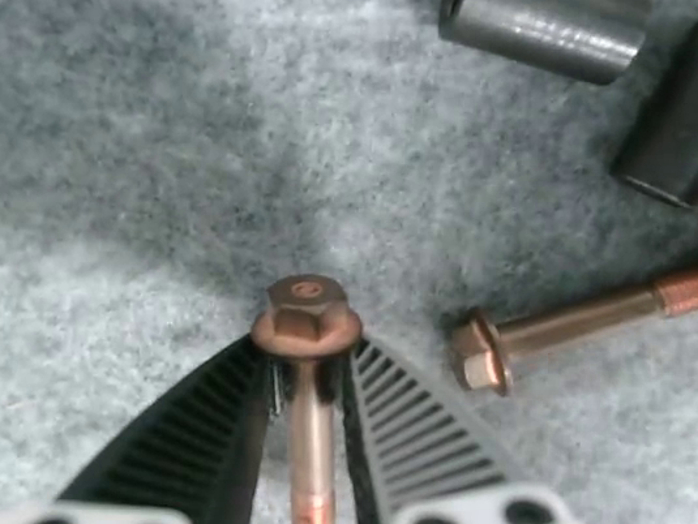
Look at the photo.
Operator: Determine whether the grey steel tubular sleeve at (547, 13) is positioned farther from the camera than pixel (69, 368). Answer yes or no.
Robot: No.
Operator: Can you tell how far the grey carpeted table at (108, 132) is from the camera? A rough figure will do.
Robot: 12 cm.
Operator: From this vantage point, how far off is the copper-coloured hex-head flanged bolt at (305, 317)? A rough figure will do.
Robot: 11 cm.
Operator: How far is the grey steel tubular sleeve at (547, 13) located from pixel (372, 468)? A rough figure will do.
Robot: 8 cm.
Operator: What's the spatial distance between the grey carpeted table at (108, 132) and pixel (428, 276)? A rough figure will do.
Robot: 8 cm.
